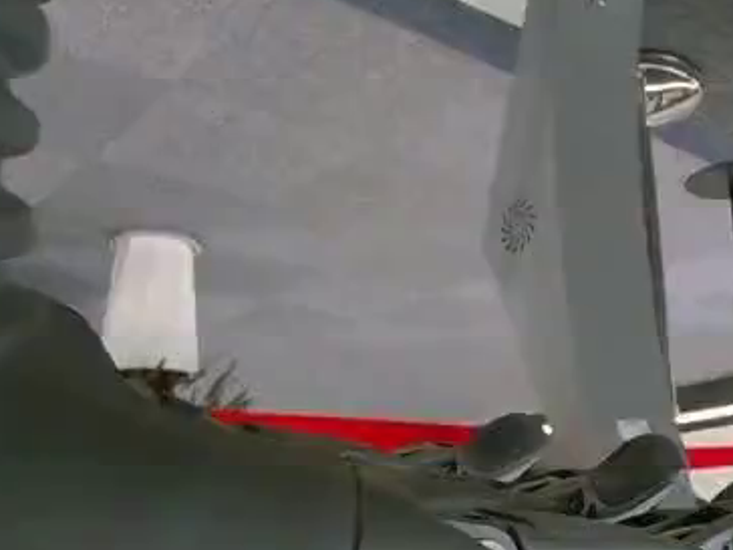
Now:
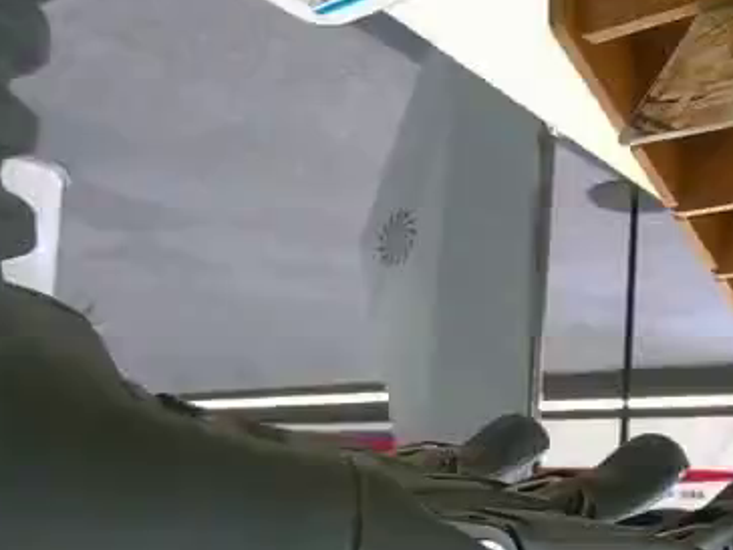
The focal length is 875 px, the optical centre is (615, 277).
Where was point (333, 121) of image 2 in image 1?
[434, 149]
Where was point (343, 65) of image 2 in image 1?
[438, 89]
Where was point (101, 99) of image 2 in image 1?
[221, 161]
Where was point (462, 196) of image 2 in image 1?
[575, 176]
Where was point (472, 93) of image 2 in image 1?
[570, 77]
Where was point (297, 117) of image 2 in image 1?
[400, 150]
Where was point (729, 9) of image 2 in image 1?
out of view
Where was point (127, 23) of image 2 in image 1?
[239, 79]
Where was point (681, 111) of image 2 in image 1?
out of view
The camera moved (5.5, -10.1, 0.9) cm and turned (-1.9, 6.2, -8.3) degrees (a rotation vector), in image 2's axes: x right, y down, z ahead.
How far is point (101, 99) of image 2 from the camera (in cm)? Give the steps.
Match in image 1: (221, 161)
Lens distortion: small
Without the rotation = (221, 161) rotated by (1.9, -6.2, 8.3) degrees = (123, 58)
Disparity in y = 58 - 99 = -41 px
Pixels from centre = 58 - 277 = -219 px
Depth = (focal length × move down - pixels from centre × move ahead) / disparity = (875 × (-10.1) - (-219) × 0.9) / (-41) = (-8837.5 - (-197.1)) / (-41) = -8640.4 / (-41) = 210.7 cm
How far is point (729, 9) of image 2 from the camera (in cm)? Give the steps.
Match in image 1: out of view, so can't triangulate
Estimated depth ≈ 16.4 cm
